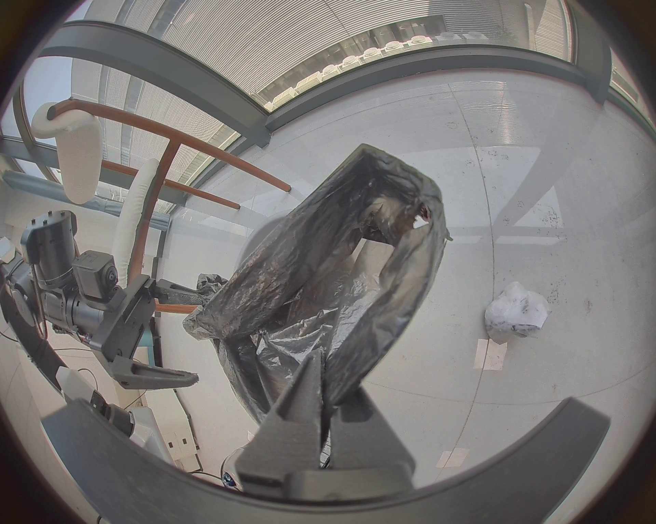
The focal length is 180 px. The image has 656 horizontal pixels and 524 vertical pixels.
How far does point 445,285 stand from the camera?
0.31 metres

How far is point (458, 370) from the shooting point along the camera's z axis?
269mm

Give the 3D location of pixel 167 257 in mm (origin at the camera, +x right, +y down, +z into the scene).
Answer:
(-1933, -76, 1676)

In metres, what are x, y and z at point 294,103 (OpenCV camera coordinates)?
(-0.146, -0.696, 0.597)

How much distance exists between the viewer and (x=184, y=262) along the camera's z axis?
3.913ft

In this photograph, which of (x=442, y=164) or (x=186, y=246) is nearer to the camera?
(x=442, y=164)

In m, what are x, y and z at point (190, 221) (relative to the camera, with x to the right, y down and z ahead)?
(-1.185, -0.361, 1.257)

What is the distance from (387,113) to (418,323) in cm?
59.2

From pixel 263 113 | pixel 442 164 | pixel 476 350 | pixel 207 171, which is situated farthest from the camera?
pixel 207 171

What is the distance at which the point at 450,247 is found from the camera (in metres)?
0.32

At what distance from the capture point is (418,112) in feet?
1.23

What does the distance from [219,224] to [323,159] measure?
27.53 inches

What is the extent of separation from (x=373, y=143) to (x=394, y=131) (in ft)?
0.22

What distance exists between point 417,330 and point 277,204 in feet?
1.94

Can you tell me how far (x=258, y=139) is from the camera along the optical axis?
2.293 feet

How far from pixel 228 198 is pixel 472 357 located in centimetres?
117.6

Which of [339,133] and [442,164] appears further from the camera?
[339,133]

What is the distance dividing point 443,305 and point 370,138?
48.4 centimetres

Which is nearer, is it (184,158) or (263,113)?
(263,113)

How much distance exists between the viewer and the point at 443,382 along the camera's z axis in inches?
11.02

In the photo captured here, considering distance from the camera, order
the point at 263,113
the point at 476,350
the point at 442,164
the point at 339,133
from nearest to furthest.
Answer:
the point at 476,350
the point at 442,164
the point at 339,133
the point at 263,113

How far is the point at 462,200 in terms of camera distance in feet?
1.01

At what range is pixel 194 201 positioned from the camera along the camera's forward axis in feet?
4.22
